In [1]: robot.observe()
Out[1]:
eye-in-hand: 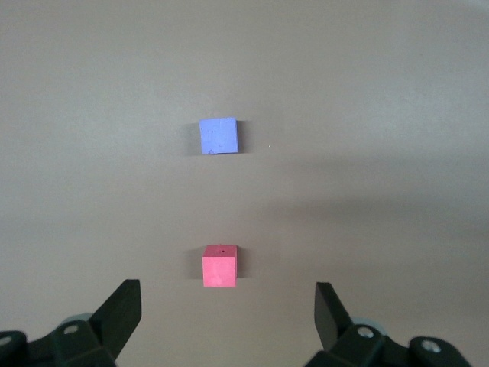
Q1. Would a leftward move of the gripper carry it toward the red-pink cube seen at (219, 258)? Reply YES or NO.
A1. YES.

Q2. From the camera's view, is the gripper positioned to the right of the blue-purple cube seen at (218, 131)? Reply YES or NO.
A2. YES.

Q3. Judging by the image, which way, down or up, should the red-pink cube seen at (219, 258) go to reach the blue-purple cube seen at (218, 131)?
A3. Up.

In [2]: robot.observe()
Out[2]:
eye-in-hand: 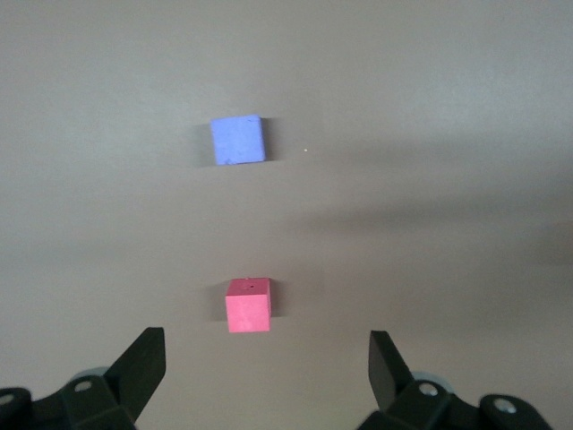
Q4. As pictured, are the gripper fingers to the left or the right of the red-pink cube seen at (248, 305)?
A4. Right.

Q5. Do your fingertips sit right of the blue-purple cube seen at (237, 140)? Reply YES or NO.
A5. YES.

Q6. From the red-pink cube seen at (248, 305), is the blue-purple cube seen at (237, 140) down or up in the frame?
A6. Up.

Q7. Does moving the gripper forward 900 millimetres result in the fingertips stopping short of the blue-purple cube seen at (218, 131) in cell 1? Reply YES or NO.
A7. NO.

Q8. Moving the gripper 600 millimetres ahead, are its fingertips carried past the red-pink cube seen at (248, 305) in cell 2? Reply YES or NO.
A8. YES.

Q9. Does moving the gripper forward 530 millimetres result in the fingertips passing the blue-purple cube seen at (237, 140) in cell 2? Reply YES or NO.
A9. YES.

